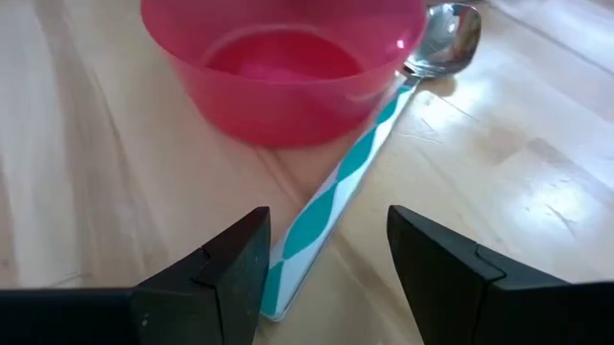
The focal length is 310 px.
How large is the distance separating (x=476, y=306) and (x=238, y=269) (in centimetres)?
5.0

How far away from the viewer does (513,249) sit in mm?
118

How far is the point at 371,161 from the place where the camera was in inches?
5.36

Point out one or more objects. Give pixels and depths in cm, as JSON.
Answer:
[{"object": "pink bowl", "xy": [283, 67], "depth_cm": 17.0}, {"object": "teal-and-white handle", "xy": [336, 187], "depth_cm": 12.5}]

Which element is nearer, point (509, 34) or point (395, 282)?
point (395, 282)

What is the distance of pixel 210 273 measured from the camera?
2.47 inches

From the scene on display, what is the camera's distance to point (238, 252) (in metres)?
0.072

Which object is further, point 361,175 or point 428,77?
point 428,77

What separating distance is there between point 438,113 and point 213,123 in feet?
0.364

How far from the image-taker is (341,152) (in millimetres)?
139

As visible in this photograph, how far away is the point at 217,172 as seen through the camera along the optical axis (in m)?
0.129

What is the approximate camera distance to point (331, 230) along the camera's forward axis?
116 mm

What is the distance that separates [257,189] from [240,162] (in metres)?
0.015

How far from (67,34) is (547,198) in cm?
25.8

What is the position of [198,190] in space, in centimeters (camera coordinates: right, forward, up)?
(-4.3, 12.3, -0.7)

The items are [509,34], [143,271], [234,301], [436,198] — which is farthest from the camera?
[509,34]

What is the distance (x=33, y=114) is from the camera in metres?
0.140

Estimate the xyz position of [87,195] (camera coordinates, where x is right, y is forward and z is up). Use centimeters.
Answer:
(-8.4, 11.9, -0.9)
